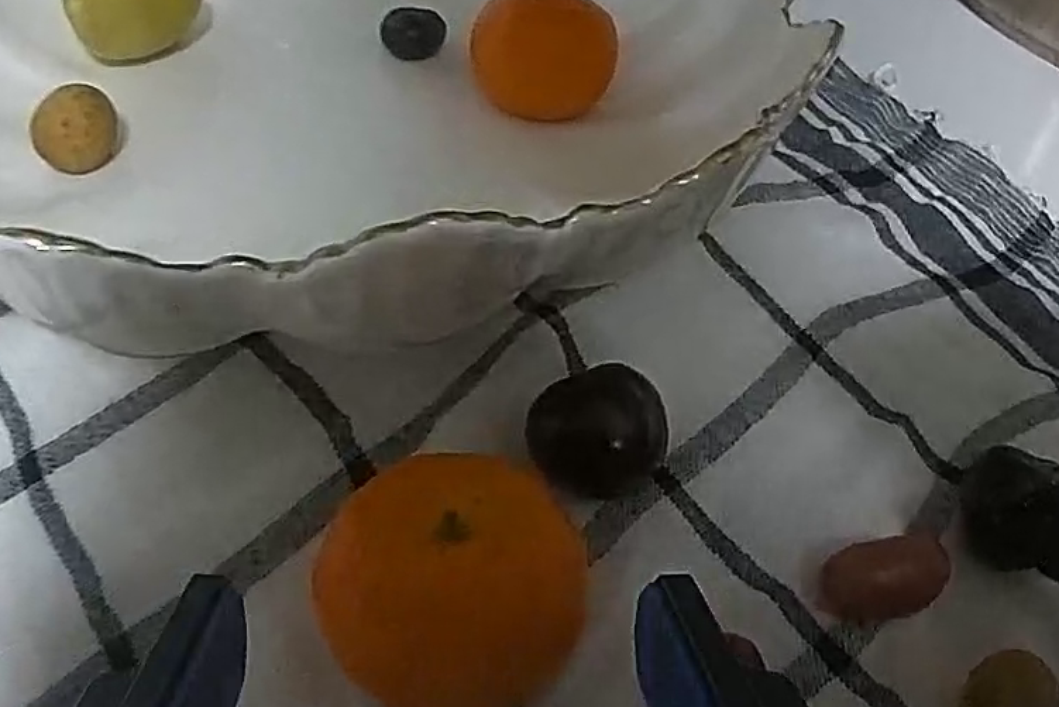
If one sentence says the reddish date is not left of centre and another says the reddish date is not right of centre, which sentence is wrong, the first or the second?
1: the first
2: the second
2
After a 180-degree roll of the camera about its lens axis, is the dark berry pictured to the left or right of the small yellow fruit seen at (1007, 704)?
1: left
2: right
2
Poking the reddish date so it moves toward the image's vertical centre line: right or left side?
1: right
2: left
1
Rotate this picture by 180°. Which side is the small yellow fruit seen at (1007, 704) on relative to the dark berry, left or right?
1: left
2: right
1
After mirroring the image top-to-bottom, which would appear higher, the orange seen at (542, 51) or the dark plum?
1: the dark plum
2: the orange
1
